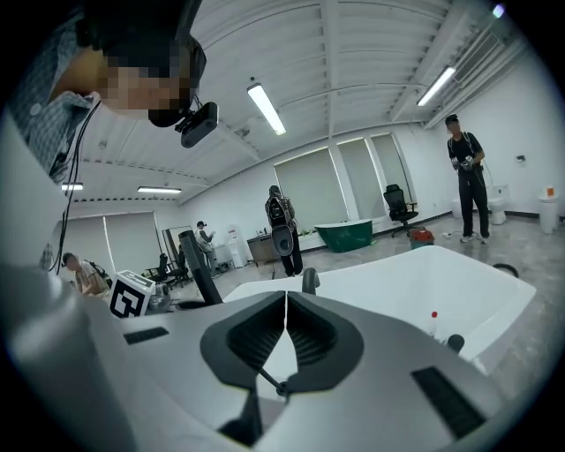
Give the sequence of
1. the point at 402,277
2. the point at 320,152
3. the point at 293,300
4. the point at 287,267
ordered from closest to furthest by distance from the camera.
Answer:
the point at 293,300 < the point at 402,277 < the point at 287,267 < the point at 320,152

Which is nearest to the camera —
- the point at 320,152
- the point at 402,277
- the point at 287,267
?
the point at 402,277

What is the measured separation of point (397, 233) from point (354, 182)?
156.3 cm

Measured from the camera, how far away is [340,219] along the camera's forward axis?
316.8 cm

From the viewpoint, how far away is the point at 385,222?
272.4 cm

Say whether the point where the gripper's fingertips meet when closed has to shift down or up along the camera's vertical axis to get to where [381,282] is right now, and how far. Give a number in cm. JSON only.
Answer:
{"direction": "down", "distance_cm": 30.8}

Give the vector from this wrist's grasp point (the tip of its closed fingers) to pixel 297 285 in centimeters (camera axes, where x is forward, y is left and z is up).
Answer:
(74.5, -8.4, -35.9)

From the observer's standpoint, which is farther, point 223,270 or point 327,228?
point 223,270

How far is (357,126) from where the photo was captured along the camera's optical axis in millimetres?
2440

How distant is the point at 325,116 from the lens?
2250 millimetres

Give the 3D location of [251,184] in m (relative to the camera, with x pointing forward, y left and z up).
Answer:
(3.503, 0.951, 1.103)

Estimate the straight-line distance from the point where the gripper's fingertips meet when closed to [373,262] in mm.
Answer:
884

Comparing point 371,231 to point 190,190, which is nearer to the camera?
point 371,231

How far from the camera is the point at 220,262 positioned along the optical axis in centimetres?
367.8

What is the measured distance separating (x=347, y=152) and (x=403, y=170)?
1515 millimetres

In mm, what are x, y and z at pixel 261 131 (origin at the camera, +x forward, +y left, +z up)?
(2335, 485, 1902)

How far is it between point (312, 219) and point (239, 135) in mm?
2546

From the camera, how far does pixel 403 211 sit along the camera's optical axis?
2.35m

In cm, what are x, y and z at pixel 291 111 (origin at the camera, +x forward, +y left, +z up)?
(198.5, -11.0, 206.9)

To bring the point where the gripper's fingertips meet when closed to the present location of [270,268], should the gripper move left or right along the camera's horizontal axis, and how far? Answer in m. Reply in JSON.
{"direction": "left", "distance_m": 0.335}

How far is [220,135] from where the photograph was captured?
1852mm

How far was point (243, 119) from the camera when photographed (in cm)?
189.4

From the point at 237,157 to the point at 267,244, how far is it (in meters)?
2.32

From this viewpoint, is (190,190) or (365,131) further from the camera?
(190,190)

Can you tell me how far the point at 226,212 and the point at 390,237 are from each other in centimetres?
431.7

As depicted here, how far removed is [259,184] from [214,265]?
261.3 cm

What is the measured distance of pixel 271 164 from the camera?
10.895 feet
